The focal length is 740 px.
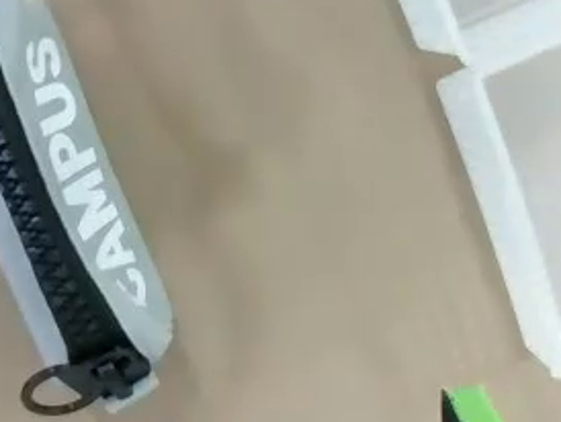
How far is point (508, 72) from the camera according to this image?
18.78 inches

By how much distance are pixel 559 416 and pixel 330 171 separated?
27.6 cm

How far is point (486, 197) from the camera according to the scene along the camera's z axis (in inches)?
17.90

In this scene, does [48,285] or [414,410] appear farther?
[414,410]

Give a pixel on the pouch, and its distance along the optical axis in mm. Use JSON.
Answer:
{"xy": [44, 203], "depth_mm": 304}

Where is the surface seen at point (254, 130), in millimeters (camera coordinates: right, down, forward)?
(-14, -46, 422)

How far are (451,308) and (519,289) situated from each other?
0.047 m

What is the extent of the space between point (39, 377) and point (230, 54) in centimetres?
21.1

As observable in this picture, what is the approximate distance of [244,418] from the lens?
445 mm

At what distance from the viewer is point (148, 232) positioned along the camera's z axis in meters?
0.408

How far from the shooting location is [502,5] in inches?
18.48

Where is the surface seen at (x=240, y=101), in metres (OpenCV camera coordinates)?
(-0.022, -0.062, 0.417)

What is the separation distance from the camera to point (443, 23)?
0.386 meters

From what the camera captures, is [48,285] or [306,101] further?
[306,101]

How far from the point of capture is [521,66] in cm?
48.0

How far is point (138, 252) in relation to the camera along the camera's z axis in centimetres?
36.8

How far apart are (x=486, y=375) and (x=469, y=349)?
2.7 centimetres
